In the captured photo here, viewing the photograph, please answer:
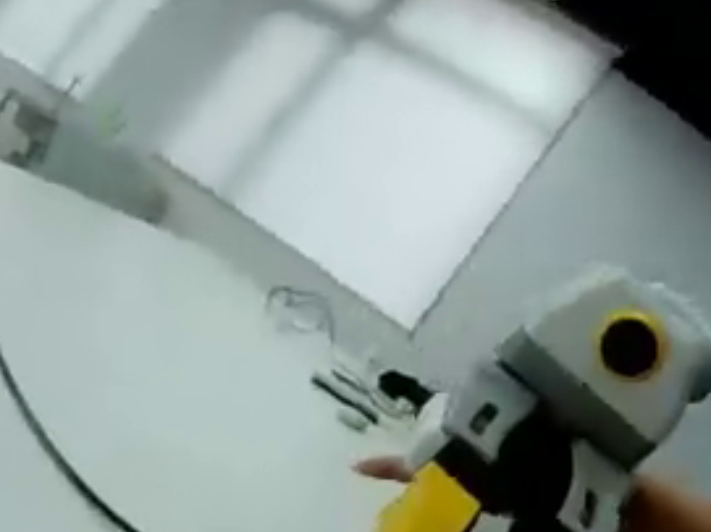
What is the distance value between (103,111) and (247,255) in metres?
1.334

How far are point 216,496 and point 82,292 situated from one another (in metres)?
0.397

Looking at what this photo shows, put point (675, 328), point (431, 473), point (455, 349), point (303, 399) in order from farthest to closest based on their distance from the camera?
point (455, 349) → point (303, 399) → point (675, 328) → point (431, 473)

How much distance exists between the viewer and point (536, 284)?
2345 mm

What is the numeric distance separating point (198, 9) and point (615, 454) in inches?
130.72

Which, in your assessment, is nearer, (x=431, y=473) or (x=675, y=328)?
(x=431, y=473)

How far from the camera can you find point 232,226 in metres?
2.638

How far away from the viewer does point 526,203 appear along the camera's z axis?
2416 mm

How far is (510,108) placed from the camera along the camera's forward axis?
252.7 cm

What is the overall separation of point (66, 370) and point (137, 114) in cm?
276.8

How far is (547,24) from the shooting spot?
8.449 ft

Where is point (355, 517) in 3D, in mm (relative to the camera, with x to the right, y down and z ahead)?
(-4, 271, 556)

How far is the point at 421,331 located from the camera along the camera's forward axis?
240.1cm

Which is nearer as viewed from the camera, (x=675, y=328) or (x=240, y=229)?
(x=675, y=328)

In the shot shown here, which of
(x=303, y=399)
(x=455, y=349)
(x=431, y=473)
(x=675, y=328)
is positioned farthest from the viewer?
(x=455, y=349)

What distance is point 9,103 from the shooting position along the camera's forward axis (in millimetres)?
2687

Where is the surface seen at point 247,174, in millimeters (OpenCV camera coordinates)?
(-528, -464, 2681)

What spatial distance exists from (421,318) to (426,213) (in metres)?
0.481

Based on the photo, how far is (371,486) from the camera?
696 mm

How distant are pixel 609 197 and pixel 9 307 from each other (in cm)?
242.5

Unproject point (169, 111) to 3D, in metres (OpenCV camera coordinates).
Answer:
(-1.005, -0.874, 2.821)

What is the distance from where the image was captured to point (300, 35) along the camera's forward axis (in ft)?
9.082
